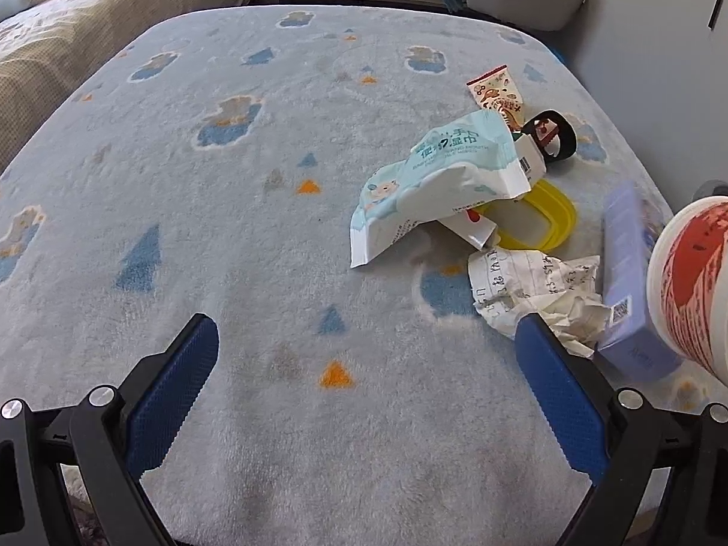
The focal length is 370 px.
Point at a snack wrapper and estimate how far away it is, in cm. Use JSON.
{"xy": [497, 95], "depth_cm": 32.7}
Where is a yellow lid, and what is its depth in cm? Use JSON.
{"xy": [545, 218], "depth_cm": 24.7}
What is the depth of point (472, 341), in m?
0.183
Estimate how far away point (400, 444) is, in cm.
14.6
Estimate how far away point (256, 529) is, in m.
0.113
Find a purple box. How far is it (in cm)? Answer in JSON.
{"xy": [629, 290], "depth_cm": 16.1}
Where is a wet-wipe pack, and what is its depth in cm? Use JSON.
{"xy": [443, 182], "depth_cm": 18.1}
